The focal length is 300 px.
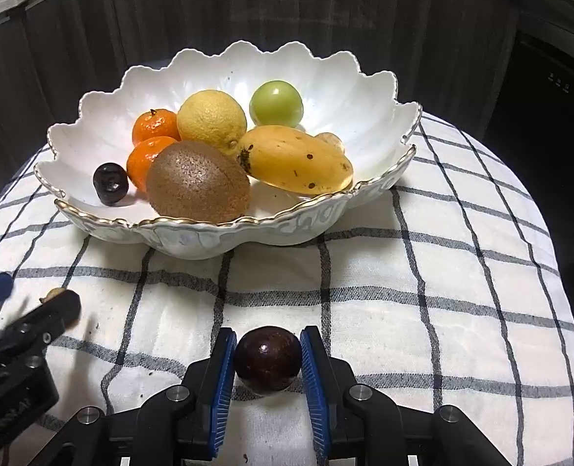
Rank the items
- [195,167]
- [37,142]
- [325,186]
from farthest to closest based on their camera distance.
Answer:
1. [37,142]
2. [325,186]
3. [195,167]

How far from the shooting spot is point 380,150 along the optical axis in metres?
0.20

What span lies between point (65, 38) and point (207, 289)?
96.8 cm

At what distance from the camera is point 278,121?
0.805 ft

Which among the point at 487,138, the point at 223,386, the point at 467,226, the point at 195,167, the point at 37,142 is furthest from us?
the point at 37,142

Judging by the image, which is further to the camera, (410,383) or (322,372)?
(410,383)

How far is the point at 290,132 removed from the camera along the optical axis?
0.585ft

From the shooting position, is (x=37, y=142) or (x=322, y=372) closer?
(x=322, y=372)

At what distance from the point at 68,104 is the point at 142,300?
1011 mm

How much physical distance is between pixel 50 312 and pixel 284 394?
12.0 cm

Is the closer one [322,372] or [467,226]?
[322,372]

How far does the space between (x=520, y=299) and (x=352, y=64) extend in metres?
0.25

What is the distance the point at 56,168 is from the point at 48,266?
7.3 cm

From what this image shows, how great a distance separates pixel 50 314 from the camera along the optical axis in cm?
10.6

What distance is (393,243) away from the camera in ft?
0.65

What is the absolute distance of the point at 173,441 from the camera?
0.175 ft

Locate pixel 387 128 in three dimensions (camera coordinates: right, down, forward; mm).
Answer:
(76, -79, 210)

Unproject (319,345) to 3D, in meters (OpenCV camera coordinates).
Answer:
(0.012, 0.039, 0.101)

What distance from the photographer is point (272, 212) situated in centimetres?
19.9

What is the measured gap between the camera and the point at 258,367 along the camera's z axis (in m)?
0.10

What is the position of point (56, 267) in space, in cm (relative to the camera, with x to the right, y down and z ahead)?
(-16.8, 2.2, 17.5)

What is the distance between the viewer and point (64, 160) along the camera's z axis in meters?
0.18

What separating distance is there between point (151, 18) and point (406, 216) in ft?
2.58
